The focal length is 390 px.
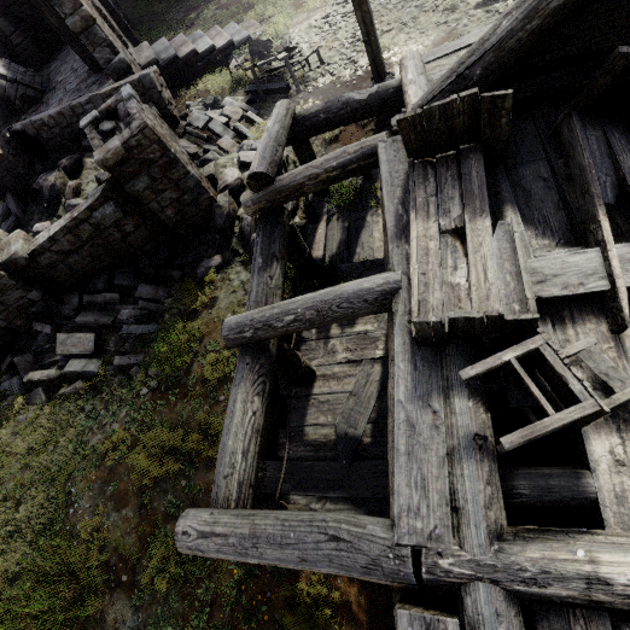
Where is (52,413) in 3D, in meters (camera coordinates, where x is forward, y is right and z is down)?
(8.58, -5.90, 2.18)

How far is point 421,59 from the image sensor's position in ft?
19.4

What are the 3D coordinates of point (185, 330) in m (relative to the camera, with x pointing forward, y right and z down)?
(8.28, -2.82, 0.30)

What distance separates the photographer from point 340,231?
8.47 metres

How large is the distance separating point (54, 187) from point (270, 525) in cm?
1134

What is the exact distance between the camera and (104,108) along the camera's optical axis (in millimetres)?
7715

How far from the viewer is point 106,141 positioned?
774 cm

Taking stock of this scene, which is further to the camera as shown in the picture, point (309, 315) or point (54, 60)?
point (54, 60)

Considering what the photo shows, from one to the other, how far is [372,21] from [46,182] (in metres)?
9.54

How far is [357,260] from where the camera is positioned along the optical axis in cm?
803

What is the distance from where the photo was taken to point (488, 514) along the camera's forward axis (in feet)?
9.04

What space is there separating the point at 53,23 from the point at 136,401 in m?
14.9

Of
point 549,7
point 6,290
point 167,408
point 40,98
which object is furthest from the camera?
point 40,98

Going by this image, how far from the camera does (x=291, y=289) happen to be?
8502 millimetres

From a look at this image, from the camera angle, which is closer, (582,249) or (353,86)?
(582,249)

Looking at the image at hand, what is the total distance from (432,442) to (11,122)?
22.9m

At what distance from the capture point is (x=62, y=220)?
8.62 meters

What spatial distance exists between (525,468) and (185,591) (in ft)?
19.0

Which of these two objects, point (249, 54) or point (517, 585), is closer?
point (517, 585)

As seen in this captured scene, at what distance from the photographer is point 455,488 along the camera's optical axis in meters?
2.88

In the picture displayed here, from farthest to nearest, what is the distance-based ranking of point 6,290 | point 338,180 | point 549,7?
point 6,290
point 338,180
point 549,7

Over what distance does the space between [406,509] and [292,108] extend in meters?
6.61

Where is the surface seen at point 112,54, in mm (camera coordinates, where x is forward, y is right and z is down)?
(11510, -6478, -8344)
